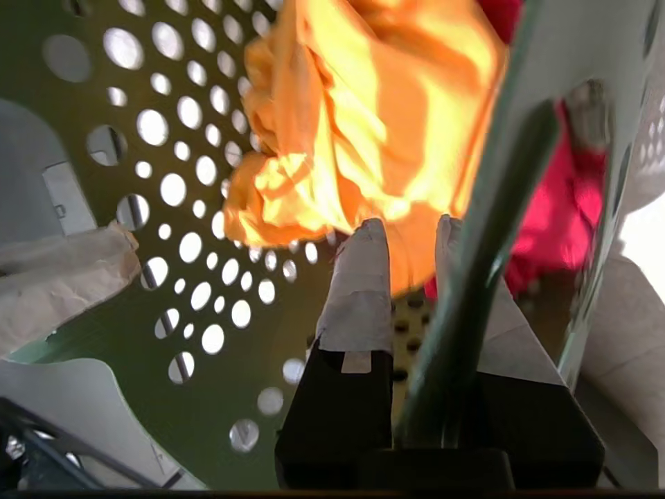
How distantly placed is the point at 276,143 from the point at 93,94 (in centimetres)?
8.8

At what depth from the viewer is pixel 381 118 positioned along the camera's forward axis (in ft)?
0.72

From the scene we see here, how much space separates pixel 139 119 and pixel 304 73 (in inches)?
3.27

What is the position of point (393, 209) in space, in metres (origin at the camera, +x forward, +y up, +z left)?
(0.236, 0.021, -0.032)

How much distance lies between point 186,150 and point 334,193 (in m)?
0.08

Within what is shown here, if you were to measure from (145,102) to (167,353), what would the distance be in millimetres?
124

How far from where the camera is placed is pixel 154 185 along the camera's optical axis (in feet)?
0.73

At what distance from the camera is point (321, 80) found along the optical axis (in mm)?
234

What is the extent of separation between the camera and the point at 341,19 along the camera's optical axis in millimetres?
203

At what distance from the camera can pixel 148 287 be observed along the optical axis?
22.5 centimetres

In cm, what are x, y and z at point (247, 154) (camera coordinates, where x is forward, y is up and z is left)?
(25.5, 5.3, 4.7)

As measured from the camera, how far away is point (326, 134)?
0.23m

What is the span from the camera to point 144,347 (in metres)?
0.23

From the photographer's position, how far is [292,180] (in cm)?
24.9

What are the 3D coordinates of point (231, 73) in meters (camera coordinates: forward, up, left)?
(0.245, 0.095, 0.054)

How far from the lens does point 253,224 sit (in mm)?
248

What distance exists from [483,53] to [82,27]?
174 millimetres

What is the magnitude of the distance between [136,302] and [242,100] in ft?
0.39
